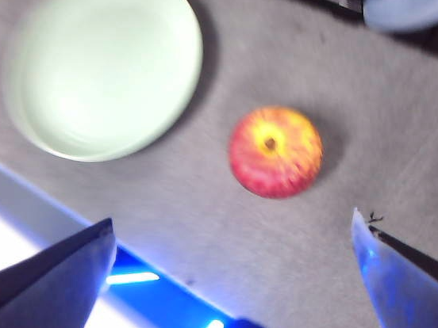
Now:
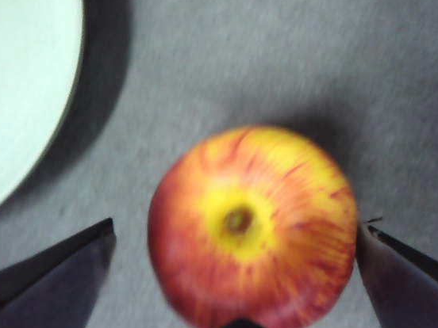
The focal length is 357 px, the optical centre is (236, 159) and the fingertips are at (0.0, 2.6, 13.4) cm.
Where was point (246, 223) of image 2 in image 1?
[273, 144]
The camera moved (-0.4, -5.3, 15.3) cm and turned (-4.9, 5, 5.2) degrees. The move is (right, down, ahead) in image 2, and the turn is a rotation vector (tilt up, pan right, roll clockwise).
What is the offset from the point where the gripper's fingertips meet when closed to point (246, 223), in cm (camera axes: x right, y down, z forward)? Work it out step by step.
Match in image 1: (273, 144)
Lens distortion: small
Without the rotation = (273, 144) rotated by (4.9, -5, -5.2) degrees = (239, 112)
Parallax in y = 112 - 223 = -111 px
Pixels from centre = 112 - 159 = -47 px
Depth = (focal length * move down - pixels from centre * move ahead) / parallax = (357 * (-5.3) - (-47) * 15.3) / (-111) = (-1892.1 - (-719.1)) / (-111) = -1173 / (-111) = 10.6 cm
Right of the camera = (x - centre x) * depth / focal length = (246 - 236) * 10.6 / 357 = 0.3 cm
Down from the camera = (y - centre y) * depth / focal length = (223 - 159) * 10.6 / 357 = 1.9 cm
From the fingertips = (right, down, depth) - fingertips = (0.3, 1.9, 10.6) - (0.0, 2.6, 13.4) = (0.3, -0.7, -2.8) cm
Is that point where the fingertips would close? maybe
